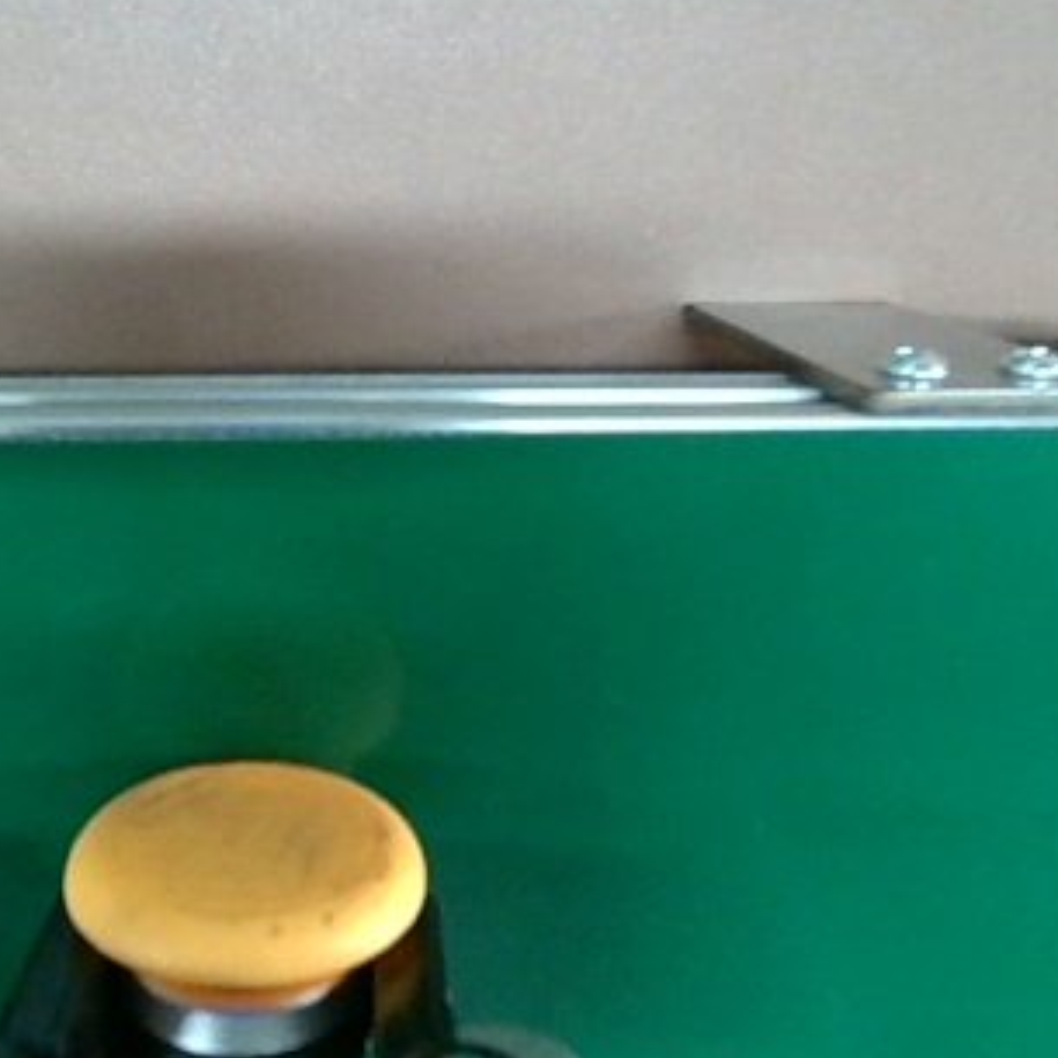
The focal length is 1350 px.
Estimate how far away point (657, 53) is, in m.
0.206
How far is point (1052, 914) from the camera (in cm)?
17.2
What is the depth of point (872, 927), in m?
0.171
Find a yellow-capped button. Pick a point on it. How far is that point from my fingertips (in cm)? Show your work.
Where the fingertips would meet: pixel (253, 976), depth ≈ 16.4 cm
Yellow-capped button: pixel (244, 882), depth ≈ 13.9 cm
Forward = object depth - fingertip depth = 13.9 - 16.4 = -2.5 cm
Right of the fingertips ≈ 0.1 cm
Down from the fingertips ≈ -1.9 cm
Total distance = sqrt(forward^2 + right^2 + down^2) = sqrt((-2.5)^2 + 0.1^2 + (-1.9)^2) = 3.1 cm
